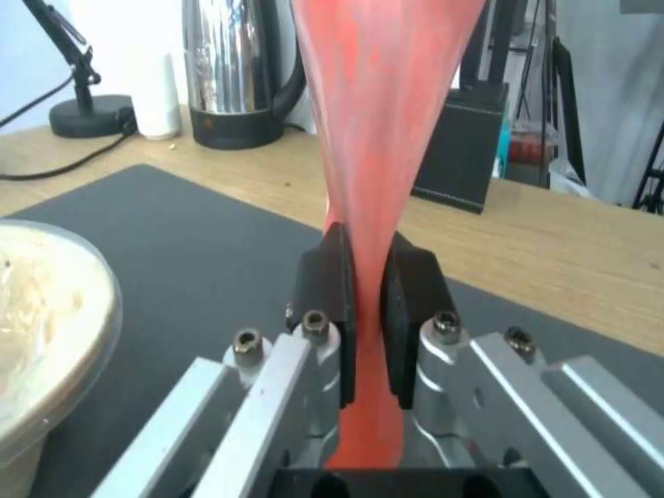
the spot at pixel column 591, row 44 camera depth (cm)	218.9
farther of the spot at pixel column 72, row 394 and the spot at pixel column 626, row 259	spot at pixel column 626, row 259
distance from camera to the spot at pixel column 548, row 40 (cm)	206.5
farther from viewpoint the spot at pixel column 517, row 428 vs the spot at pixel column 640, row 250	spot at pixel column 640, row 250
depth of the spot at pixel column 612, row 44 (cm)	214.9
distance the spot at pixel column 612, row 44 to the spot at pixel column 517, row 428 (cm)	290.9
d(the spot at pixel column 626, row 259, the spot at pixel column 548, row 40) (cm)	223.9
measured distance the spot at pixel column 640, row 250 to the spot at pixel column 591, row 44 (cm)	250.3
